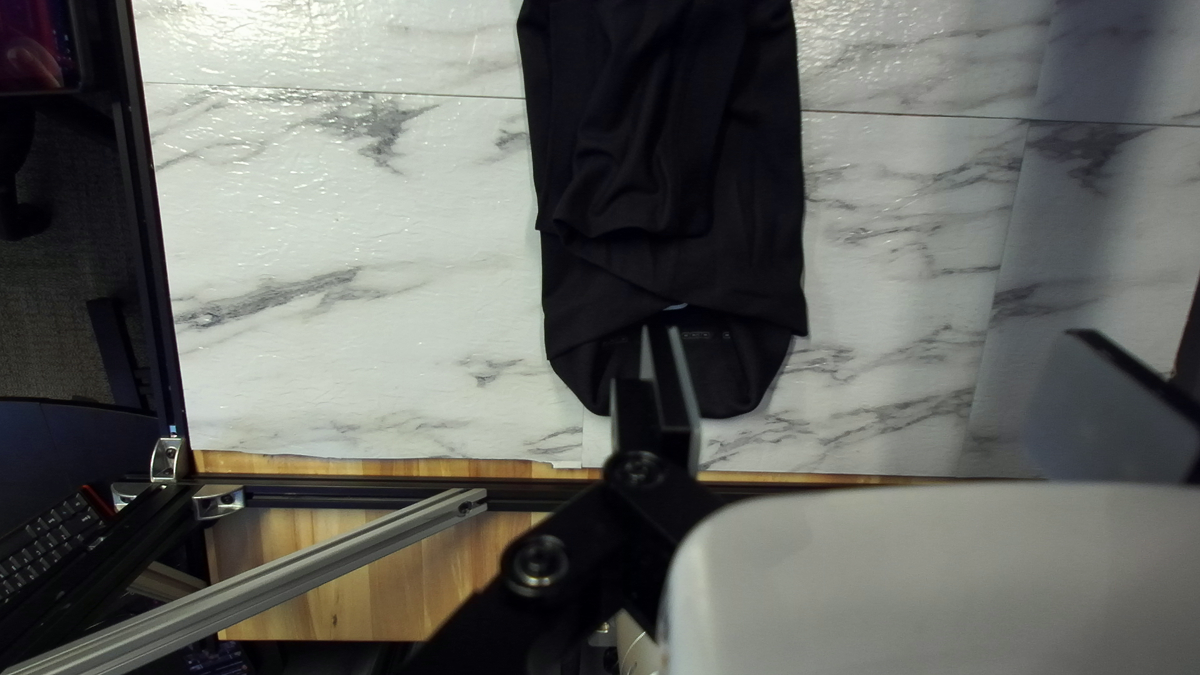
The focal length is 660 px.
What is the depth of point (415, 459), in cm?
52.2
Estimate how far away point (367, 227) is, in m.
0.473
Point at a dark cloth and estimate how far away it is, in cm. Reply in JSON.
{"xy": [660, 75], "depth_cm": 41.4}
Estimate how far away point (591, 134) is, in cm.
43.5
